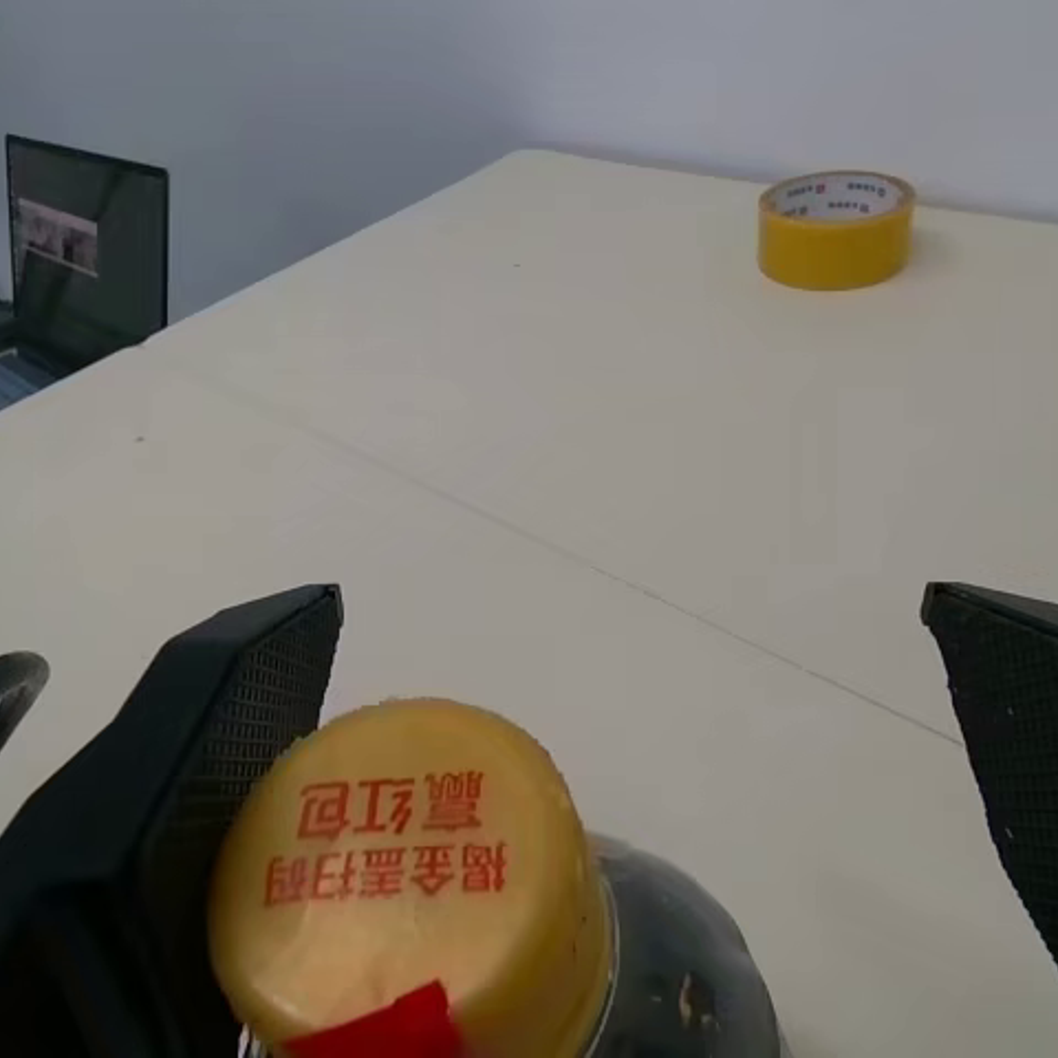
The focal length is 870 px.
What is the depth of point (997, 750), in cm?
8.8
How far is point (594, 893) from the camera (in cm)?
6.6
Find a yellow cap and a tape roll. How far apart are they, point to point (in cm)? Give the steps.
Yellow cap: pixel (406, 854), depth ≈ 6.8 cm
Tape roll: pixel (836, 230), depth ≈ 50.3 cm
Offset across the image ≈ 26.8 cm
Depth offset = 50.3 − 6.8 = 43.5 cm
Distance = √(offset across the image² + depth offset²) = √(26.8² + 43.5²) = 51.1 cm
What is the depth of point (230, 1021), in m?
0.067
